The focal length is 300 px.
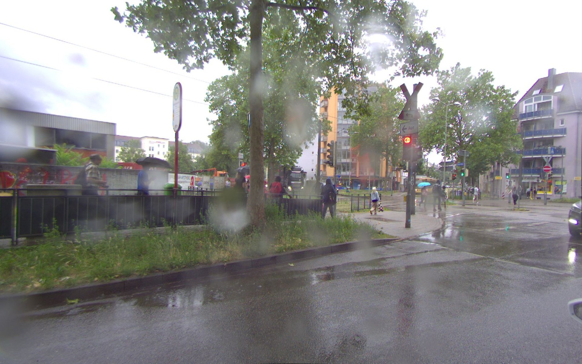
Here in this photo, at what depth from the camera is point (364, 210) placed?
1601cm

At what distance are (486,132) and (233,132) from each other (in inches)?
1187

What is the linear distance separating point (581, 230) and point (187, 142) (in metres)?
62.5

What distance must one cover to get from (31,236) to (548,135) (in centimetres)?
5759

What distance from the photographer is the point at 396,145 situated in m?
10.9

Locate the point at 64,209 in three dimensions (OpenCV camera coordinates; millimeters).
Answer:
(-4501, 482, 5861)

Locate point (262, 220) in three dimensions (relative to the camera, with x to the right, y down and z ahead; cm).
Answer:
(-73, 82, 701)

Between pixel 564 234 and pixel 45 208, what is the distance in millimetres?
13425

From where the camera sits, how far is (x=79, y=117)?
19.4m

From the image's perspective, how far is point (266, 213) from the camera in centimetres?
757

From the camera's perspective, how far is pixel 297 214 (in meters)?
8.65

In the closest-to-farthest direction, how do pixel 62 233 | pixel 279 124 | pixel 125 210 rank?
pixel 62 233 < pixel 125 210 < pixel 279 124

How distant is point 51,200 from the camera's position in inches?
226

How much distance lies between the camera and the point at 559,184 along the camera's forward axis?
42.7 m

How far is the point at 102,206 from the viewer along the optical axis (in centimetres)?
632

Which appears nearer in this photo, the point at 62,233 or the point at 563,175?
the point at 62,233

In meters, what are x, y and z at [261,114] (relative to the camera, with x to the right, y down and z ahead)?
(-0.78, -1.63, 7.24)

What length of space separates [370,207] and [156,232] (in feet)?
36.1

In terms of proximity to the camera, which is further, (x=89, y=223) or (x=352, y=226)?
(x=352, y=226)

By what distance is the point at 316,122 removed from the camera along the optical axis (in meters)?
32.1

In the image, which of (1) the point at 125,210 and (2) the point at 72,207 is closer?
(2) the point at 72,207

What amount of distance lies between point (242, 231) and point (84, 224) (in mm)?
3183

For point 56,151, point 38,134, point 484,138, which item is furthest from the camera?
point 484,138
